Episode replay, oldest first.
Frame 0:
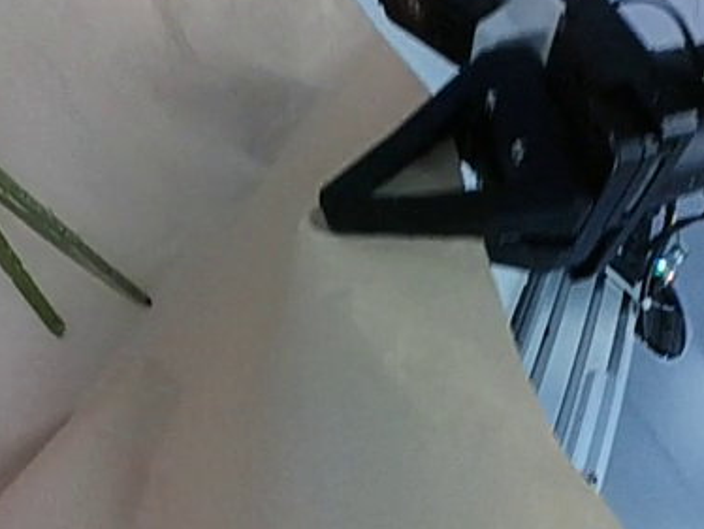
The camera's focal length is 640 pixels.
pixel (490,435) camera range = 156 millimetres.
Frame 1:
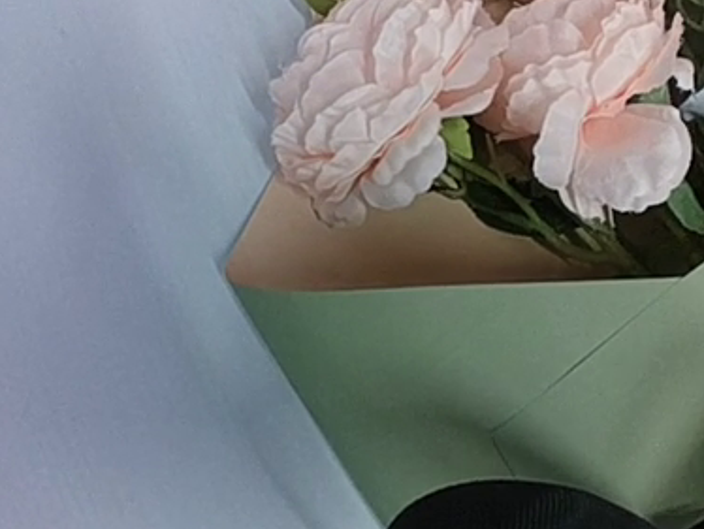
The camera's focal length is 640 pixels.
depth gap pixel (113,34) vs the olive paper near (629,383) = 77 millimetres.
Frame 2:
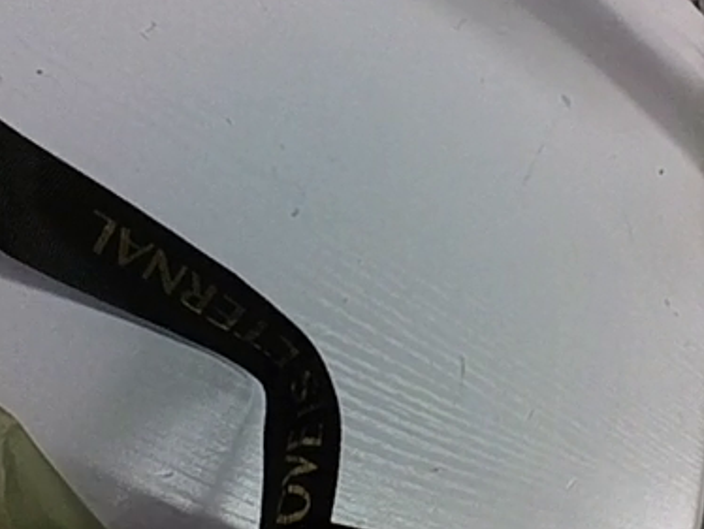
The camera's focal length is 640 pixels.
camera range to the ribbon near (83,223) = 145 millimetres.
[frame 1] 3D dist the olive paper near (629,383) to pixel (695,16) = 119 millimetres.
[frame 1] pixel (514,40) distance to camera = 155 millimetres.
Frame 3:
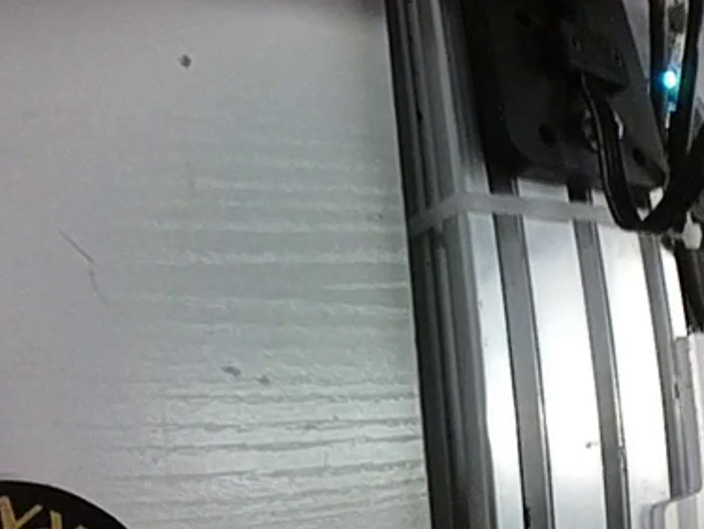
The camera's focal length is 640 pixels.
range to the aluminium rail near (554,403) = 160 millimetres.
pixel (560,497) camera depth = 153 millimetres.
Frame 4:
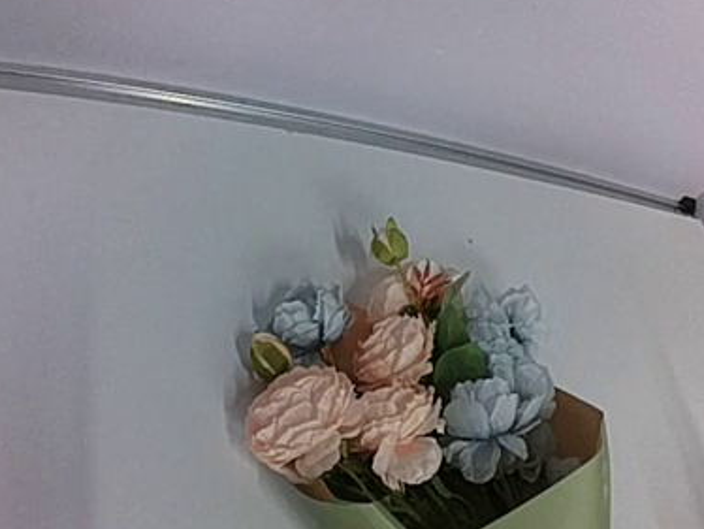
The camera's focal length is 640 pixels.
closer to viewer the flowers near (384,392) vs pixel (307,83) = The flowers near (384,392).
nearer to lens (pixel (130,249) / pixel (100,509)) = Pixel (100,509).
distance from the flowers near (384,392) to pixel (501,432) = 77 millimetres.
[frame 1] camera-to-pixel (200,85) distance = 210 millimetres.
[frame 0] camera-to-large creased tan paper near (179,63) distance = 368 millimetres.
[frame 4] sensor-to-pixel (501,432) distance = 378 millimetres.
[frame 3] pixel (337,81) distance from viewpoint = 170 millimetres.
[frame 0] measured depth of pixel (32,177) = 289 millimetres.
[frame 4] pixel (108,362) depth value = 374 millimetres.
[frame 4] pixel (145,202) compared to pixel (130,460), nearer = Pixel (130,460).
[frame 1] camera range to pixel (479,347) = 146 millimetres.
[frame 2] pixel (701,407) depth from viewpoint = 263 millimetres.
